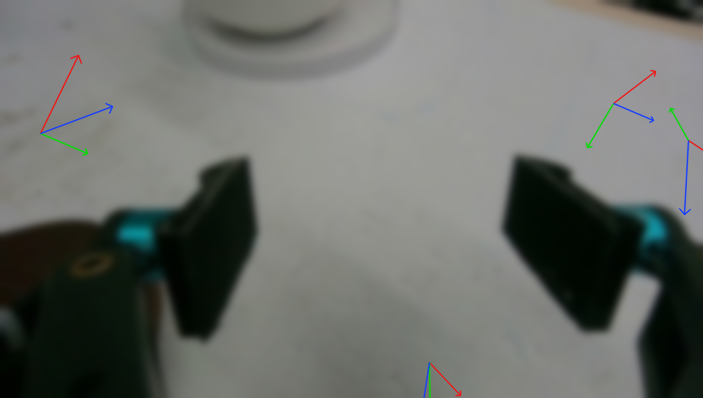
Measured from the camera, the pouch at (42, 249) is 134 mm away.
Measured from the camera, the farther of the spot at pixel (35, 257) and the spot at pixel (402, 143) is the spot at pixel (402, 143).
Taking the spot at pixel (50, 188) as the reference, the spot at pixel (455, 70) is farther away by 60 mm.
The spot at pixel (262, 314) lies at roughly 148 mm from the camera.
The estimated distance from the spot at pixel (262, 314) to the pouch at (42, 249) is 85 mm.
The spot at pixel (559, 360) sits 136 mm from the camera.
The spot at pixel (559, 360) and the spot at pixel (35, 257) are 198 mm apart.
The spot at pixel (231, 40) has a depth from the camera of 248 mm.
